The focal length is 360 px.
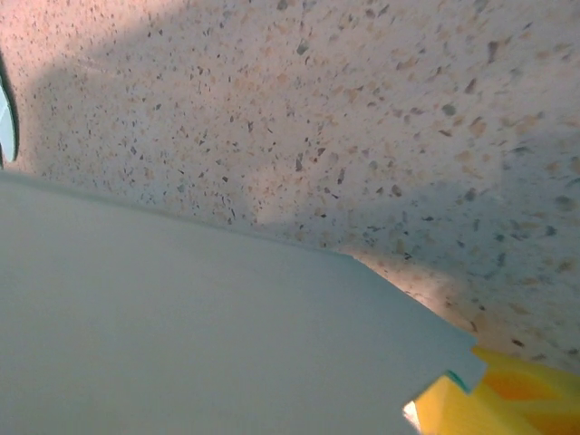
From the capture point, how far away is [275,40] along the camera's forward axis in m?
0.12

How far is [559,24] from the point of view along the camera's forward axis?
76 millimetres

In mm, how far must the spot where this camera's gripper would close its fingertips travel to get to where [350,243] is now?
36

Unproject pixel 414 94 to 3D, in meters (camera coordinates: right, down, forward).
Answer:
(0.033, -0.034, 0.094)

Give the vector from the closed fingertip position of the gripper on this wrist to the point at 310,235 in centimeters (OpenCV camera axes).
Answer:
(0.5, -3.0, 2.5)

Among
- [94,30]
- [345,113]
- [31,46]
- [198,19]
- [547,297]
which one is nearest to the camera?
[547,297]

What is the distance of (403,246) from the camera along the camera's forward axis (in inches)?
3.93

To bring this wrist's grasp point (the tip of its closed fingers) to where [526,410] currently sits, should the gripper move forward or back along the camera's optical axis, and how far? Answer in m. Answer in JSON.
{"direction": "back", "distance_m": 0.035}

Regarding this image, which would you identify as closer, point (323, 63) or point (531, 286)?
point (531, 286)

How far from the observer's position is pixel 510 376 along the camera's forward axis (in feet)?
0.23

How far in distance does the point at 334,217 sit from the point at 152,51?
0.12 meters

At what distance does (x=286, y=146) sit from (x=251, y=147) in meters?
0.02

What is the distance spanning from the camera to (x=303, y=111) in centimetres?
11.5

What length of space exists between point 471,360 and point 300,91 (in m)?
0.09

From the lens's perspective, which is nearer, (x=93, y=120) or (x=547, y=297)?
(x=547, y=297)

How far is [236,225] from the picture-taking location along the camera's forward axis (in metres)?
0.14

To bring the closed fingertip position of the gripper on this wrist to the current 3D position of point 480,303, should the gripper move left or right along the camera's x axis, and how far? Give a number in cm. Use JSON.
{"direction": "right", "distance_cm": 4.7}

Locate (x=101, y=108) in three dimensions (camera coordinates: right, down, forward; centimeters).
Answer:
(-10.0, -6.0, 18.6)

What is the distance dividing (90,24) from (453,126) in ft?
0.63

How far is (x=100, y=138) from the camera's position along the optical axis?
19.0cm

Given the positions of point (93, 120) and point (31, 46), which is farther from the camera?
point (31, 46)

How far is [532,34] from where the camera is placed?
7.9 cm

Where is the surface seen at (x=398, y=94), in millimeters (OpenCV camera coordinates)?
(29, -35, 97)

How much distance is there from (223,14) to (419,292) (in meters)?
0.12

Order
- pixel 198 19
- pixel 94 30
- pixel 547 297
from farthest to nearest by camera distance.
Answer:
pixel 94 30 > pixel 198 19 > pixel 547 297

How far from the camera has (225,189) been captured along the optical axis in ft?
0.46

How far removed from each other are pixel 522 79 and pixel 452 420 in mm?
75
